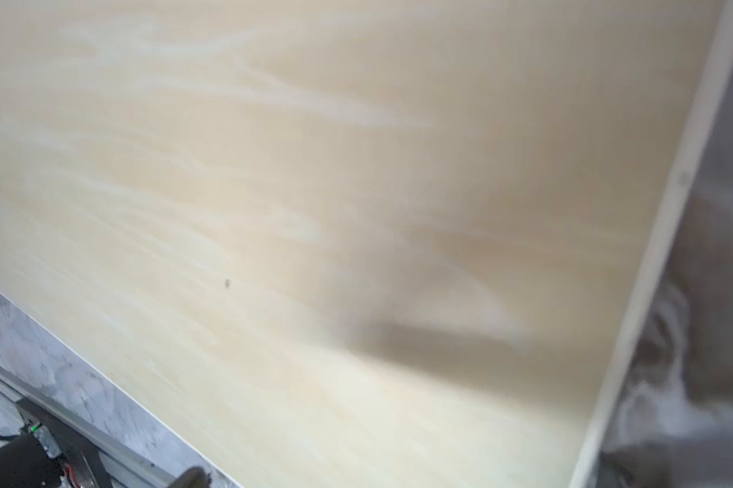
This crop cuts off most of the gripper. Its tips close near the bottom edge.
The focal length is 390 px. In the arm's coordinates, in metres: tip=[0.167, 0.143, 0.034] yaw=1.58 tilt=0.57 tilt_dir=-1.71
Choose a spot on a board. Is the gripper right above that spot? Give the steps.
Board: pixel (310, 151)
Spot straight below the gripper: (452, 422)
Gap right in the picture ≈ -0.040 m
Gap up in the picture ≈ 0.069 m
Picture right, in the arm's axes = (cos(yaw), sin(yaw)) = (cos(1.58), sin(1.58)) = (-0.009, 1.000)
Picture up, in the arm's axes = (-sin(yaw), cos(yaw)) = (-1.000, -0.009)
Move = gap right · picture right + gap up · picture up = -0.040 · (-0.009, 1.000) + 0.069 · (-1.000, -0.009) = (-0.069, -0.041) m
New position = tip + move = (0.167, 0.143) + (-0.069, -0.041) = (0.098, 0.102) m
Length of the move = √((-0.069)² + (-0.041)²) = 0.080 m
Lined up (within 0.02 m)? 0.080 ≥ 0.02, so no
